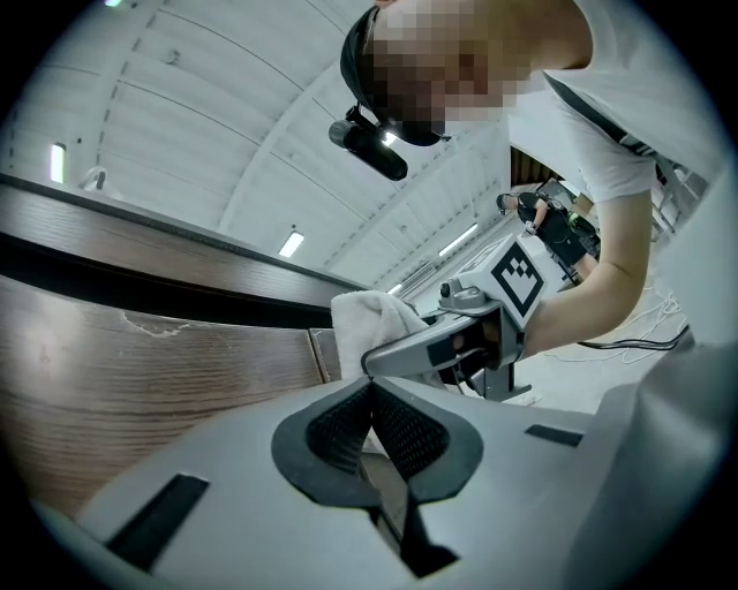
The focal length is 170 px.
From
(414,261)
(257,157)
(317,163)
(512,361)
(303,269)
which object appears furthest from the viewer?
(414,261)

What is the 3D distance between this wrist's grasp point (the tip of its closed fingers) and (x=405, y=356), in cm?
2.9

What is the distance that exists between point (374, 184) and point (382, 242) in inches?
52.05

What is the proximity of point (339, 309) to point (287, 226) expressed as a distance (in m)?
2.73

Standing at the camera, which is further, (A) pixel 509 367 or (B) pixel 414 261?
(B) pixel 414 261

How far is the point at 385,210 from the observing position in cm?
279.1

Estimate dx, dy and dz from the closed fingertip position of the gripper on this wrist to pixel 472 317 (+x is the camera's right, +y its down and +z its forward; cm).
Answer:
(8.0, -3.2, 2.8)

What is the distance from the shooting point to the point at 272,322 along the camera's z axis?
16.0 centimetres

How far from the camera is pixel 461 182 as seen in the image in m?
2.97

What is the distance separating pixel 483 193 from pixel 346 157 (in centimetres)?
348.1

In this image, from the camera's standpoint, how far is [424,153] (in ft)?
7.33

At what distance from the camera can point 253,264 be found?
16.5cm

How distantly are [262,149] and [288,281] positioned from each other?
209.9 cm

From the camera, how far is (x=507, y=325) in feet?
0.41

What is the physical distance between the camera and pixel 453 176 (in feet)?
9.15

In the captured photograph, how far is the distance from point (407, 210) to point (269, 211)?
7.845ft

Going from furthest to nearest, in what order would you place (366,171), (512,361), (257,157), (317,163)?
(366,171), (317,163), (257,157), (512,361)

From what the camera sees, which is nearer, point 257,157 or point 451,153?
point 257,157

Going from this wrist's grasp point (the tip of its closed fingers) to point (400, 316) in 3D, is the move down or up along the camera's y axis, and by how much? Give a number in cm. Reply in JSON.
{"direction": "up", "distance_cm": 3.1}

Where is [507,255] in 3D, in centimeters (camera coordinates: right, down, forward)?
(12.5, -3.4, 13.2)

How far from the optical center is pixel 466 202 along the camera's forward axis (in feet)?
11.55

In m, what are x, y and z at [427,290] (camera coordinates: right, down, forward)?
(1.757, -0.065, 5.229)

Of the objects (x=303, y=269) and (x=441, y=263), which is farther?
(x=441, y=263)

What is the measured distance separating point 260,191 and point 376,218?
6.059 ft

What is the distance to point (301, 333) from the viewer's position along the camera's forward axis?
16.1 centimetres

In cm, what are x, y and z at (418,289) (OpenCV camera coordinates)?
(148.0, -10.2, 529.9)

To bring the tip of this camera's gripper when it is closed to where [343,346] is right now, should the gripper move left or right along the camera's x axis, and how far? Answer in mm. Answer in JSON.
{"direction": "left", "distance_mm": 32}
